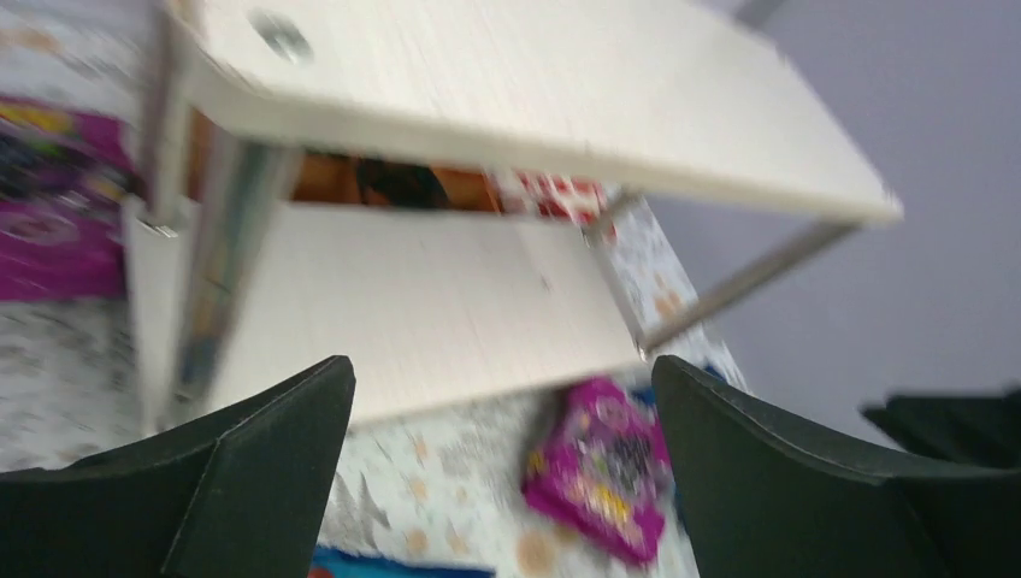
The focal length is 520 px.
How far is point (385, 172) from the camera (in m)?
0.526
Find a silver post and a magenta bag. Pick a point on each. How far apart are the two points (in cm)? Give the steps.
Silver post: pixel (824, 234), depth ≈ 43.8 cm
Magenta bag: pixel (597, 484), depth ≈ 46.9 cm
Offset across the image ≈ 29.3 cm
Depth offset = 46.9 − 43.8 = 3.1 cm
Distance = √(offset across the image² + depth offset²) = √(29.3² + 3.1²) = 29.5 cm
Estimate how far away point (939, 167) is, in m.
0.674
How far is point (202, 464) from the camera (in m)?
0.075
